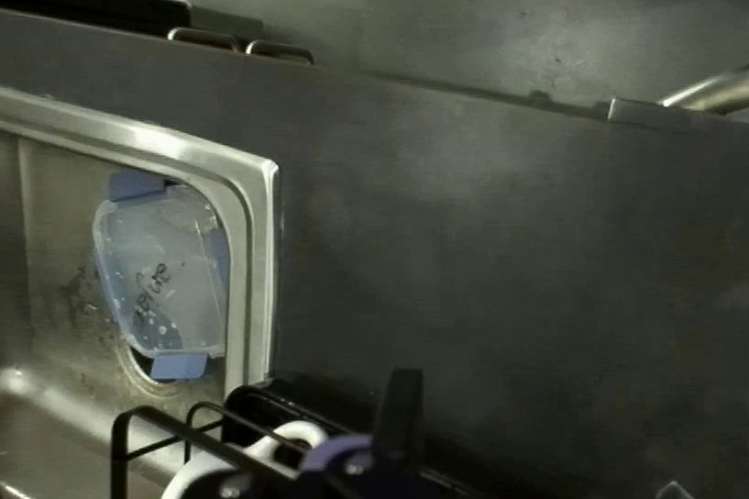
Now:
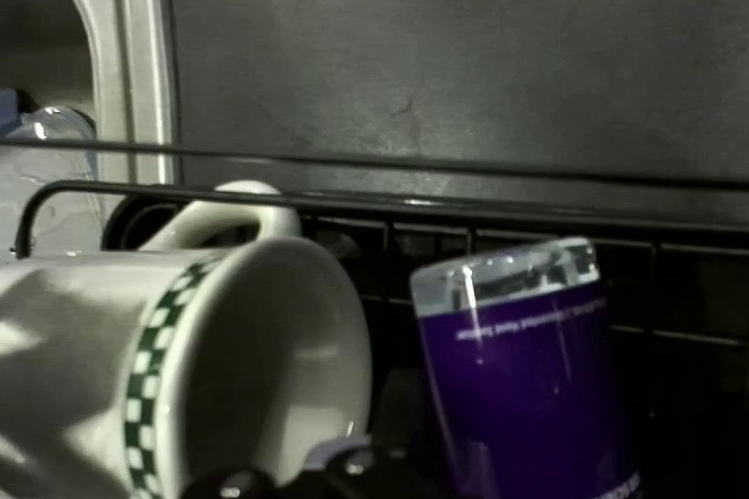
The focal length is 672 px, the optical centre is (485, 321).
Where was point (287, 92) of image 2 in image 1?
[343, 325]
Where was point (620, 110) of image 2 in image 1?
[521, 410]
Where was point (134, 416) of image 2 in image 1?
out of view
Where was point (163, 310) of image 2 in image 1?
out of view
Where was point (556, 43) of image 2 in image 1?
[493, 362]
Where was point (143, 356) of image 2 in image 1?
out of view
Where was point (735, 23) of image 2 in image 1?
[587, 391]
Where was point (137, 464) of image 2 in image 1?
out of view
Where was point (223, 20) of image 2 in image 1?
[310, 271]
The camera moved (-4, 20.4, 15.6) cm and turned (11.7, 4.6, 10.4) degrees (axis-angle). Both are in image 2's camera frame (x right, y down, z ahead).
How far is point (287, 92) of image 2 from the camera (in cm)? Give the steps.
Same point in image 1: (343, 325)
Lens distortion: small
With the camera's turn undone = (343, 325) rotated by (-11.7, -4.6, -10.4) degrees = (297, 497)
Disparity in y = 497 - 92 = 405 px
Pixels from centre = 497 - 321 = 176 px
Depth = (focal length * move down - pixels from centre * move ahead) / disparity = (672 * 20.4 - 176 * 15.6) / 405 = (13708.8 - 2745.6) / 405 = 10963.2 / 405 = 27.1 cm
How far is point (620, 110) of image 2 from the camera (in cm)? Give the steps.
Same point in image 1: (521, 410)
Lens distortion: small
With the camera's turn undone = (521, 410) rotated by (-11.7, -4.6, -10.4) degrees = (497, 551)
Disparity in y = 551 - 110 = 441 px
Pixels from centre = 551 - 321 = 230 px
Depth = (focal length * move down - pixels from centre * move ahead) / disparity = (672 * 20.4 - 230 * 15.6) / 441 = (13708.8 - 3588) / 441 = 10120.8 / 441 = 22.9 cm
